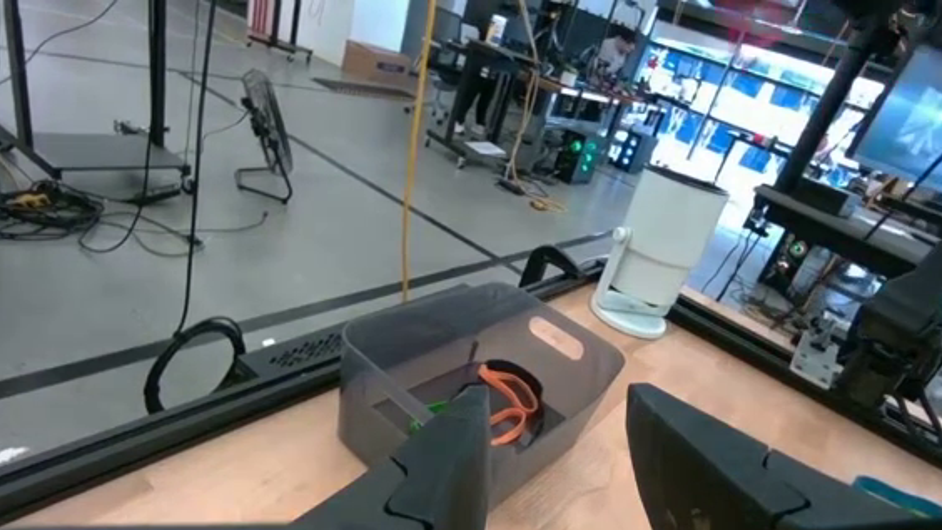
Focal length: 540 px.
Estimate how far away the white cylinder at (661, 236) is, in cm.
63.1
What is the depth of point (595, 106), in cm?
533.0
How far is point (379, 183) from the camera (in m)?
3.548
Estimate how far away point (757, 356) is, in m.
0.699
